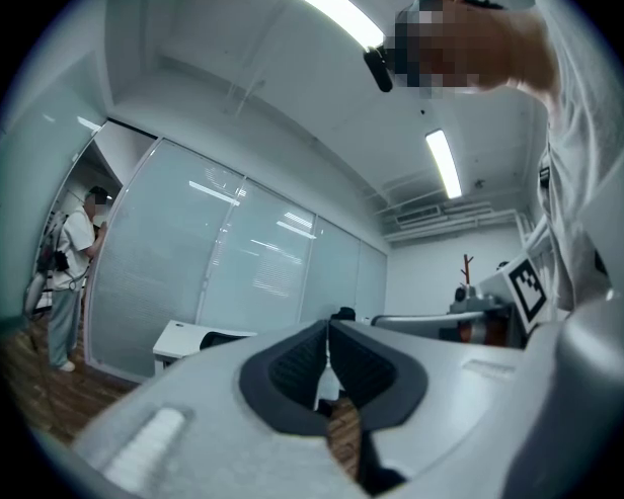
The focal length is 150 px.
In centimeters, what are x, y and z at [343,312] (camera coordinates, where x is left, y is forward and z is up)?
(-50.3, 230.0, -100.3)

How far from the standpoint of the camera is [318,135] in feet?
7.22

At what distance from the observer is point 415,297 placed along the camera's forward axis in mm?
2966

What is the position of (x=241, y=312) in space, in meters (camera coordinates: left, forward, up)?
(0.830, 1.646, -0.740)

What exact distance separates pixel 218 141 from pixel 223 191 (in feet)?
2.53

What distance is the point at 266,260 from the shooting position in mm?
1930

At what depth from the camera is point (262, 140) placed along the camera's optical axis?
80.73 inches

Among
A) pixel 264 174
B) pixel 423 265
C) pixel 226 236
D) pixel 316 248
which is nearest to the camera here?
pixel 226 236

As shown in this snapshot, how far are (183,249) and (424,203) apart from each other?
4.46 m

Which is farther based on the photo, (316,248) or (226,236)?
(316,248)

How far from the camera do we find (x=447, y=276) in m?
2.58

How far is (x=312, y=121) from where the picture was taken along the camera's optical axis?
1991 mm

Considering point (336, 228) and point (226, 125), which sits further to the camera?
point (336, 228)

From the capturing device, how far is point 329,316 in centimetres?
238.1

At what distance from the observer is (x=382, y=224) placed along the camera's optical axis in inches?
150.65

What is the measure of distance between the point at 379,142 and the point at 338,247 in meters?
1.95

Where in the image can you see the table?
[183, 337]

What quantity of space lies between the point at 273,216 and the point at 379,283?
9.212ft
